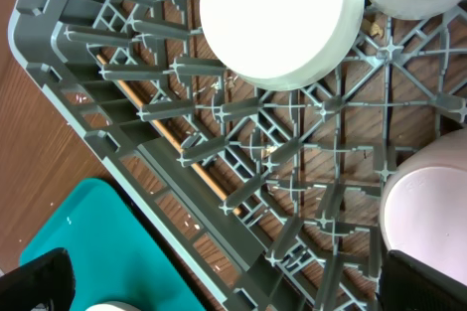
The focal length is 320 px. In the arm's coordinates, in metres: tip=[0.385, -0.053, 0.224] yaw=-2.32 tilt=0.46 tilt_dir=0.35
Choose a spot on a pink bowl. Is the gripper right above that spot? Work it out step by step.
Pink bowl: pixel (463, 216)
Going straight down, the gripper lands at: (326, 138)
Offset right in the picture ~ 0.087 m
Offset up in the picture ~ -0.020 m
Picture right, in the arm's axes = (cos(yaw), sin(yaw)) = (cos(-2.32), sin(-2.32)) = (-0.681, -0.732)
Picture up, in the arm's axes = (-sin(yaw), cos(yaw)) = (0.732, -0.681)
Move = offset right * picture right + offset up * picture up = 0.087 * (-0.681, -0.732) + (-0.020) * (0.732, -0.681) = (-0.074, -0.050) m
Goal = tip + move = (0.385, -0.053) + (-0.074, -0.050) = (0.311, -0.103) m
Length of the move = sqrt((-0.074)**2 + (-0.050)**2) = 0.089 m
Lined up (within 0.02 m)? 0.089 >= 0.02, so no
